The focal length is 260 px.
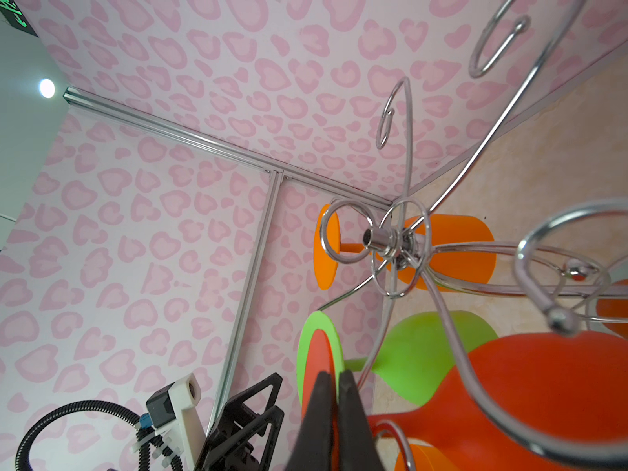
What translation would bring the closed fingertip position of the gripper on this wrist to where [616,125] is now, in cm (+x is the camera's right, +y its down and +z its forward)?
(38.8, -18.6, 22.1)

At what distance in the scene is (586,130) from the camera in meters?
0.347

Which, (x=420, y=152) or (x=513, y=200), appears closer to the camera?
(x=513, y=200)

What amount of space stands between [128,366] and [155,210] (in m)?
0.368

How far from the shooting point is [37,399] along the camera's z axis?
612mm

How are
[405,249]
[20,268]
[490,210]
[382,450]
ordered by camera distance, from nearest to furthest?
[405,249], [490,210], [382,450], [20,268]

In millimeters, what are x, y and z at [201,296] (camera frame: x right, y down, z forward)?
(-301, 156, 734)

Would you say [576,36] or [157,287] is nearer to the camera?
[576,36]

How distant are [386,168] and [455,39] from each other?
14.42 inches

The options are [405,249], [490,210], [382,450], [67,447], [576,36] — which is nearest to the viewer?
[405,249]

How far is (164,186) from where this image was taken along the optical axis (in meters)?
0.767

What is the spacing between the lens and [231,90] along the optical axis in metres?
0.622

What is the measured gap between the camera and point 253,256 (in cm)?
75.8

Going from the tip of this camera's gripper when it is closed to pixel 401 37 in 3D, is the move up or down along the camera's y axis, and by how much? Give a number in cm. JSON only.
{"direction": "up", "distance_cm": 35.2}

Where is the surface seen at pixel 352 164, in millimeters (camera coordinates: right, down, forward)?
(117, -194, 769)

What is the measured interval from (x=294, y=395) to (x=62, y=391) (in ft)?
1.729

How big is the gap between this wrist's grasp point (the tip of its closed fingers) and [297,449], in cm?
3.3

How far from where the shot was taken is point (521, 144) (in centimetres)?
44.4

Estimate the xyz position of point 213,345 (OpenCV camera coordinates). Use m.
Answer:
(-0.262, 0.273, 0.717)

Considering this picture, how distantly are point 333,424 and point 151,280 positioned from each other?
769mm

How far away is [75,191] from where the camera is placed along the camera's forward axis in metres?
0.713

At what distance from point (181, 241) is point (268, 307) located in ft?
0.963

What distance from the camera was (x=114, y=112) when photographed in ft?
2.443

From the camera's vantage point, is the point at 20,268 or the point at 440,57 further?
the point at 20,268

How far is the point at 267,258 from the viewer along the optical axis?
800 millimetres

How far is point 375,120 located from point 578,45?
34.0cm

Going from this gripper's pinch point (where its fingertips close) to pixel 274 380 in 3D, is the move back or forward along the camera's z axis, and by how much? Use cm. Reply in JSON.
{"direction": "forward", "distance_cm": 29.3}
